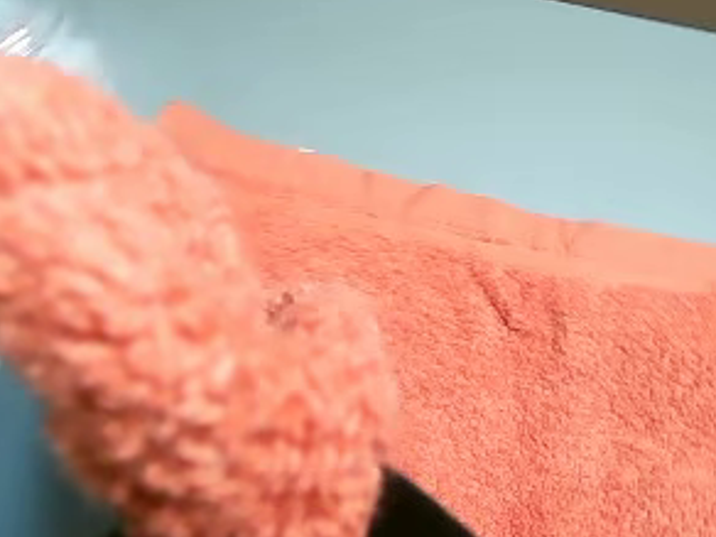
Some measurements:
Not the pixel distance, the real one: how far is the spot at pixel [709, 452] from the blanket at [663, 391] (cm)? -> 1.0 cm
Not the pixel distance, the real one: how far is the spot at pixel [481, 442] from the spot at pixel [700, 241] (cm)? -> 4.8 cm
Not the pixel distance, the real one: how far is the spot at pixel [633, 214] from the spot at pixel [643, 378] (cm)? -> 3.1 cm
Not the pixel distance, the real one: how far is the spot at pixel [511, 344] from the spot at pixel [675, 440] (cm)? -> 2.5 cm
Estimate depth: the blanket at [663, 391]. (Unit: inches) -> 8.3 in
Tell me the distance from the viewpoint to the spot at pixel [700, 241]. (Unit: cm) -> 22.9 cm
